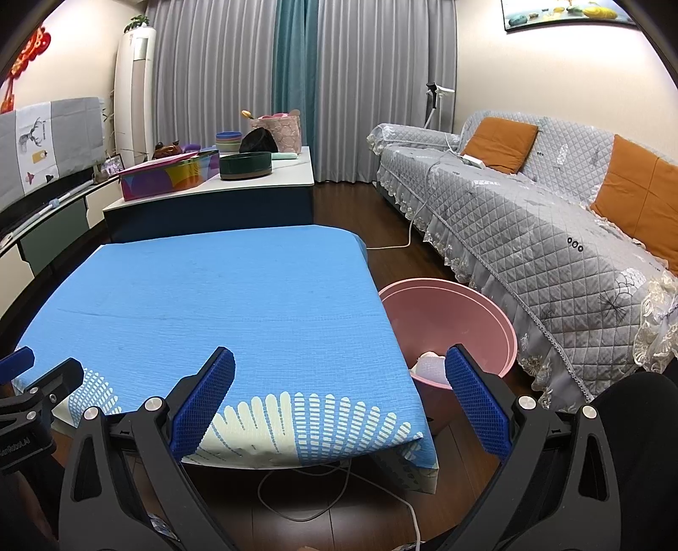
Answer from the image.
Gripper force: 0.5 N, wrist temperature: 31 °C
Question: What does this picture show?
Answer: A living room seen from between gripper jaws with blue pads, with a cloth-covered table, a bin, a covered sofa and long curtains.

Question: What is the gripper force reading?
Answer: The gripper force reading is 0.5 N.

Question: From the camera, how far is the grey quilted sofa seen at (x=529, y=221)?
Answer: ~51.1 cm

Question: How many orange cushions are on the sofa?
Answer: There are two orange cushions on the sofa.

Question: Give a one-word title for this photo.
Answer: Lounge

